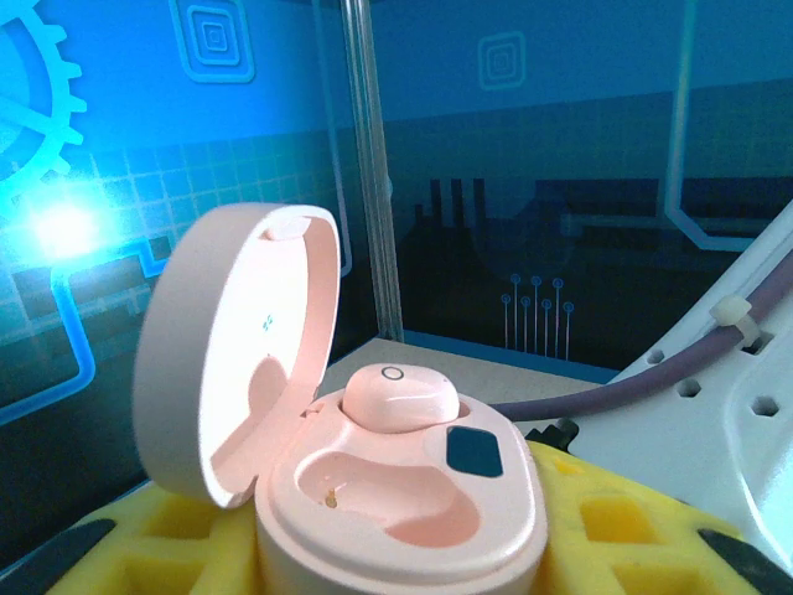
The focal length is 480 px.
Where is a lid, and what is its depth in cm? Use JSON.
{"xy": [221, 275], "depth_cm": 5.8}
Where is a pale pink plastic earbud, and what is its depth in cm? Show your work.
Position in the image: (389, 397)
Edges: (342, 398), (459, 398)
Span in the image = 459 - 342 = 117 px
Physical span ≈ 2.2 cm
Distance = focal length × physical span / span in the image = 480 × 2.2 / 117 = 9.0 cm
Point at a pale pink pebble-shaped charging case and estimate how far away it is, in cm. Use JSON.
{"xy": [403, 513], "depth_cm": 7.0}
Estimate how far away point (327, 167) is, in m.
0.83
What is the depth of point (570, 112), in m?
0.69
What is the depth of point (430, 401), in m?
0.09
